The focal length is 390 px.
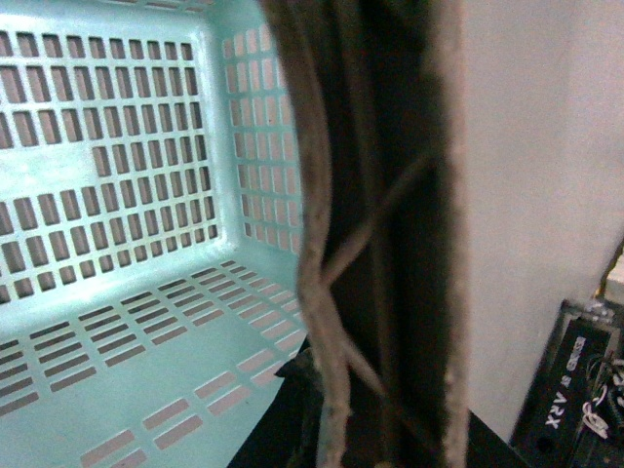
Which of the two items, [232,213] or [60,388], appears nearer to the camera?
[60,388]

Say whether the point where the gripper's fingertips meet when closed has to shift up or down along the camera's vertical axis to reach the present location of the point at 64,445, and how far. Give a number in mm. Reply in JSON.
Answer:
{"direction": "down", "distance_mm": 86}

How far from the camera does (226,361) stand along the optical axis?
0.26m

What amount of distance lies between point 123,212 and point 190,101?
0.338ft

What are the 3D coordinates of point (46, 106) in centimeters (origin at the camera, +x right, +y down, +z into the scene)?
(-17.4, -8.7, 25.3)

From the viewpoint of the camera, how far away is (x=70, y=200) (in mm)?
277

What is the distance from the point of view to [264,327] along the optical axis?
0.28 metres

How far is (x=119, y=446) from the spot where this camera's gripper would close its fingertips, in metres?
0.17

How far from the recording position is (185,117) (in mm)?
315

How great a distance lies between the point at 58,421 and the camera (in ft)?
0.70

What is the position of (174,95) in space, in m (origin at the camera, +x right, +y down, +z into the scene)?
(-0.109, -0.114, 0.306)

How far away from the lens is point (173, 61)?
298 mm

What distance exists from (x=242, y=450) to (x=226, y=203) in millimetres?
295

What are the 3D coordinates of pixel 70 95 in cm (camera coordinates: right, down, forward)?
(-16.3, -9.8, 26.1)

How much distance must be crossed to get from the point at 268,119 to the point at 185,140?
0.247 ft

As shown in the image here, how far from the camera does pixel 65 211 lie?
276mm

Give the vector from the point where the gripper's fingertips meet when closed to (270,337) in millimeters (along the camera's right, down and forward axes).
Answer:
(-38, 48, 174)

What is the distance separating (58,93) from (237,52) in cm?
12.7

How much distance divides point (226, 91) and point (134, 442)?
0.25 metres

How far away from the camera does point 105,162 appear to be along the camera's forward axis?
0.29 m

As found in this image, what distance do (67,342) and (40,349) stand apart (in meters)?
0.02

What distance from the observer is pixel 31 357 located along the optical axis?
253 millimetres
